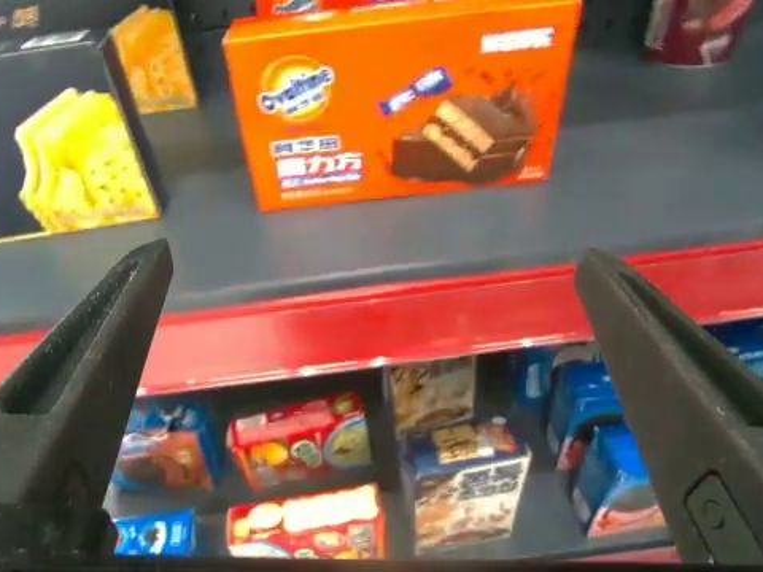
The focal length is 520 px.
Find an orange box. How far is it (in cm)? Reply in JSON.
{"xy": [398, 96], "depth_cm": 26.2}
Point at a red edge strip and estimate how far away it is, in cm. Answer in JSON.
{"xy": [344, 331], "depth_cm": 25.5}
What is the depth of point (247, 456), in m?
0.558
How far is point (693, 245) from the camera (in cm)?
25.2
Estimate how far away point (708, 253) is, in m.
0.252
